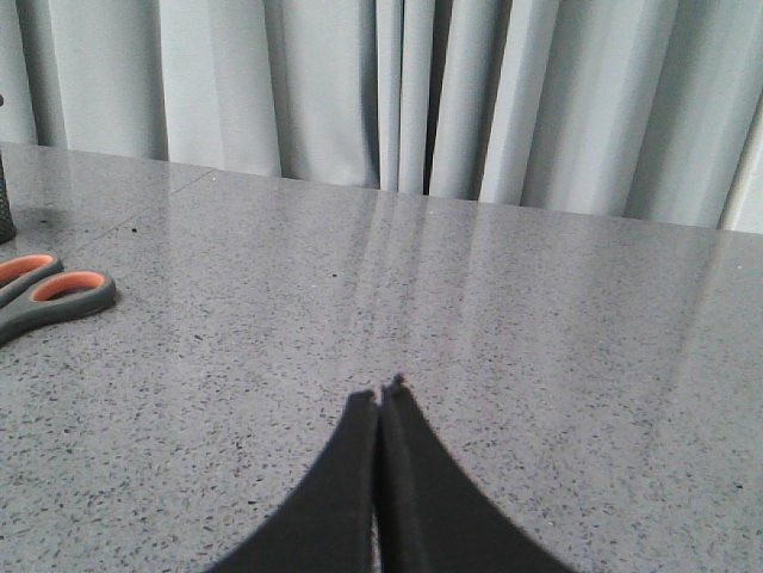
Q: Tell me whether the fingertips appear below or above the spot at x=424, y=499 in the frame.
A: above
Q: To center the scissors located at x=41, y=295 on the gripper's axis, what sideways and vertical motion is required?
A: left: 0.194 m, down: 0.058 m
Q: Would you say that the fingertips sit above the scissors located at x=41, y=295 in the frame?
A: no
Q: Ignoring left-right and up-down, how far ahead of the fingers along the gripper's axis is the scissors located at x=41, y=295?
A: approx. 0.214 m
